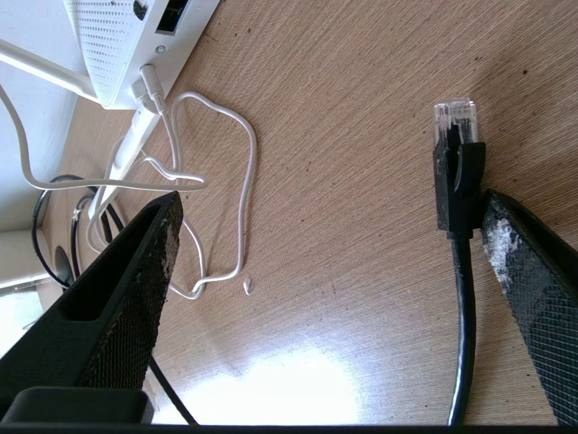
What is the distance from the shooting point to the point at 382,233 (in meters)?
0.16

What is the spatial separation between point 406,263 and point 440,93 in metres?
0.07

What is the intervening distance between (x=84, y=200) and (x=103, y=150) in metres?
0.09

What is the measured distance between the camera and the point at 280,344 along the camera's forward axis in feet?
0.73

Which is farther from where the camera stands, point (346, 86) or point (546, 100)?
point (346, 86)

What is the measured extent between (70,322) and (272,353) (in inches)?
6.98

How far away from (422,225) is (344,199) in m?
0.04

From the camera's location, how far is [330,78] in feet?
0.53

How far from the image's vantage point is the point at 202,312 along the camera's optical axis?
286 millimetres

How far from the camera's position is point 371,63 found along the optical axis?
14.7 centimetres

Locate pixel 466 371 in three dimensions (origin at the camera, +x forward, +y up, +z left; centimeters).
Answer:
(13.6, -5.5, -6.4)

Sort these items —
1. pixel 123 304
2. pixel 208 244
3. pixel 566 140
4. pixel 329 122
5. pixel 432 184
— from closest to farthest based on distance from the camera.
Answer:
pixel 123 304 → pixel 566 140 → pixel 432 184 → pixel 329 122 → pixel 208 244

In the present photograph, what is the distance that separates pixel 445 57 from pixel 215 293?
20.3 centimetres

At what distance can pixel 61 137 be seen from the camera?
1.442 feet

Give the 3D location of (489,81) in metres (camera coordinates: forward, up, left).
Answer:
(0.121, 0.043, -0.064)

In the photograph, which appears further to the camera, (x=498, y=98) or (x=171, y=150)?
(x=171, y=150)

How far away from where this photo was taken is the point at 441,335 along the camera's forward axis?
0.15m

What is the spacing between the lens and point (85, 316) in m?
0.07

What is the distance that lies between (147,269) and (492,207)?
98 mm

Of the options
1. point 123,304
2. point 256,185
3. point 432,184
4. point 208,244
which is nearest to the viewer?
point 123,304

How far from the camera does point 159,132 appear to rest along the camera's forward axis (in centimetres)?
27.5

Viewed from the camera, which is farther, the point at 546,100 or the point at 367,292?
the point at 367,292

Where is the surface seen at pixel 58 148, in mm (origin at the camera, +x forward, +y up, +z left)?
(453, 79, 265)
